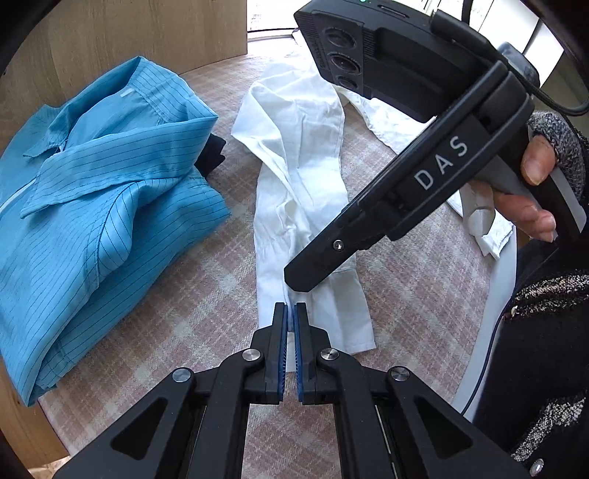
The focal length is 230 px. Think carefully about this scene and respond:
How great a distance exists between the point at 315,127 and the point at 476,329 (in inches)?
10.60

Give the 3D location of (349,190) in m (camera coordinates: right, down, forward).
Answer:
(0.055, -0.055, 0.203)

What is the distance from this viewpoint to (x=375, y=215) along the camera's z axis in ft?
0.273

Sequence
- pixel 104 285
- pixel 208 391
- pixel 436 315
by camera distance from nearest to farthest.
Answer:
pixel 208 391
pixel 104 285
pixel 436 315

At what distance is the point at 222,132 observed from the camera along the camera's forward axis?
0.212 metres

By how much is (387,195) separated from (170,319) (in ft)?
0.485

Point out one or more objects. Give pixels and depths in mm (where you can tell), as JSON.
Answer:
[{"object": "folded blue striped shirt", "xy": [103, 206]}, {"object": "white garment", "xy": [298, 173], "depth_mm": 190}, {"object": "pink plaid blanket", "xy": [423, 287], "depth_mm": 174}, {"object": "dark garment", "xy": [212, 155]}]

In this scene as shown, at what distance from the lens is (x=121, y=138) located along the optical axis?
0.338 ft

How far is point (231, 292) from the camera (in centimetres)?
14.9

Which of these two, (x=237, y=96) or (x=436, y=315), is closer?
(x=436, y=315)

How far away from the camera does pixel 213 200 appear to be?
148mm

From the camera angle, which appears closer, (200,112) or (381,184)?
(381,184)

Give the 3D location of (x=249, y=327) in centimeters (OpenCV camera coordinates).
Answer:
(-2.8, 5.1, 14.1)

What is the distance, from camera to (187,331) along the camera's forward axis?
13.3cm

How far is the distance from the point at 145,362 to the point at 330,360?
12.8 cm

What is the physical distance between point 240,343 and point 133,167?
0.447 ft

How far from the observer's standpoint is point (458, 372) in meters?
0.145

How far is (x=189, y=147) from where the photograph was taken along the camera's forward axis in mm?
131
